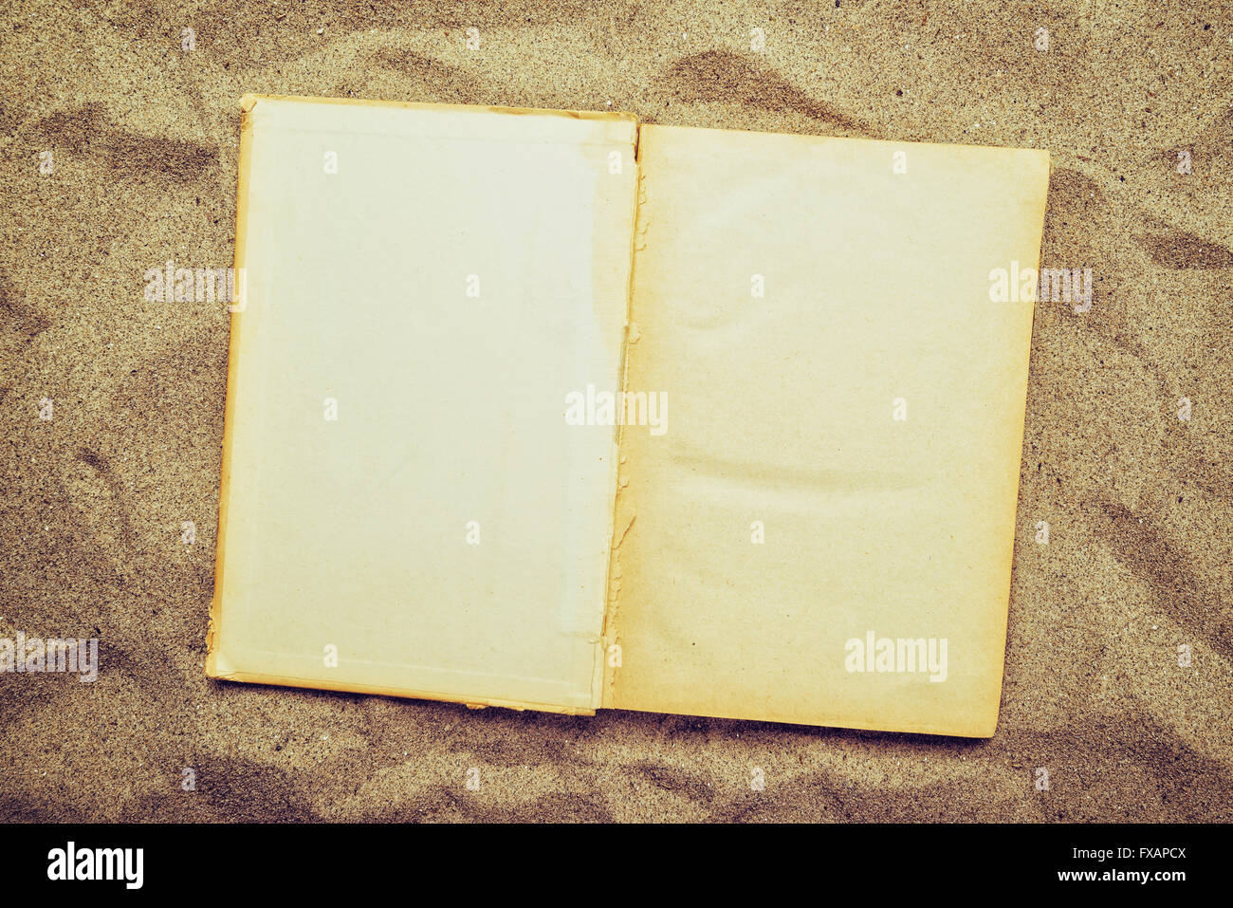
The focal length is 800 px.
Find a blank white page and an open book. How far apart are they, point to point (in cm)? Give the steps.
Blank white page: pixel (424, 398), depth ≈ 27.7 cm
Open book: pixel (625, 416), depth ≈ 27.5 cm
Offset in the image plane ≈ 7.0 cm
Depth offset = 27.7 − 27.5 = 0.2 cm
Total distance = √(offset in the image plane² + depth offset²) = √(7.0² + 0.2²) = 7.0 cm
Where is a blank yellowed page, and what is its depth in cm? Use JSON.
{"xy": [821, 432], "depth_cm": 27.8}
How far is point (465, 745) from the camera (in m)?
0.295
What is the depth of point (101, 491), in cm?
29.6
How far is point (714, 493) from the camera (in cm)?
28.1
